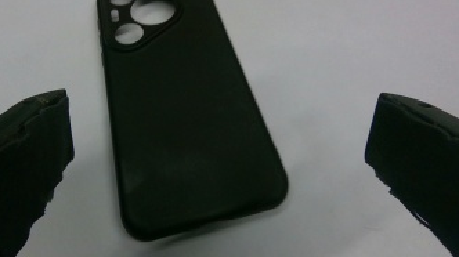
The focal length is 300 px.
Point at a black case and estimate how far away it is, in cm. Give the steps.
Location: (185, 97)
Endpoints: (110, 117), (246, 81)
Size in pixels = √((246 − 110)² + (117 − 81)²) = 141 px
True size ≈ 7.5 cm
Depth = focal length × true size / size in pixels = 300 × 7.5 / 141 = 16.0 cm
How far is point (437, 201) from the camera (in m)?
0.069
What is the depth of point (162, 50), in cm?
17.6
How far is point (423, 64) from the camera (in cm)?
18.4
